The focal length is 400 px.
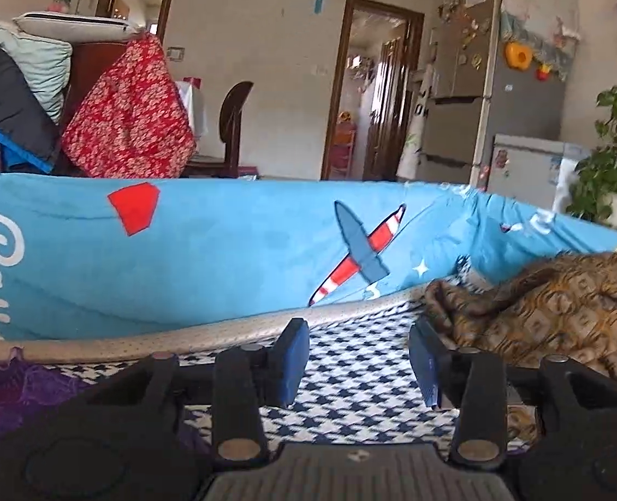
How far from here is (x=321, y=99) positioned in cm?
372.4

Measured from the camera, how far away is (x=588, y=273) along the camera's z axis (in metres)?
0.346

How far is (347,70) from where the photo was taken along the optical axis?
3956 mm

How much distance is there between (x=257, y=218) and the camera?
0.488 meters

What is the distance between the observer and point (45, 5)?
1573 millimetres

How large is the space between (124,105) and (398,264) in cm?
88.7

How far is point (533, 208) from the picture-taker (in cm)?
57.7

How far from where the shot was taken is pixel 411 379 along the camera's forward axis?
0.399 metres

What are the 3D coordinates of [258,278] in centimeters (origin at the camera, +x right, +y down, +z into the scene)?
(-6.0, 3.4, 48.9)

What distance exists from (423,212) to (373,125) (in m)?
3.879

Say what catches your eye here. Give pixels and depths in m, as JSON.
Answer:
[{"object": "seat", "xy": [224, 254], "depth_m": 0.468}, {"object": "crumpled brown patterned garment", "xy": [574, 314], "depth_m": 0.339}, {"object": "fridge", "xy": [508, 74], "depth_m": 1.772}]

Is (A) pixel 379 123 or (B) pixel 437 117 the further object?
(A) pixel 379 123

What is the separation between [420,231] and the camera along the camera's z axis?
61.2cm

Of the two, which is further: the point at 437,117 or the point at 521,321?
the point at 437,117

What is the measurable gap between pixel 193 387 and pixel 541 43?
7.794ft

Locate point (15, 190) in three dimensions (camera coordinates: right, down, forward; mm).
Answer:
(-320, -59, 353)

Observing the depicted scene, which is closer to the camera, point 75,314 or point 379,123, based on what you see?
point 75,314

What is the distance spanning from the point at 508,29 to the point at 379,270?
6.043 ft
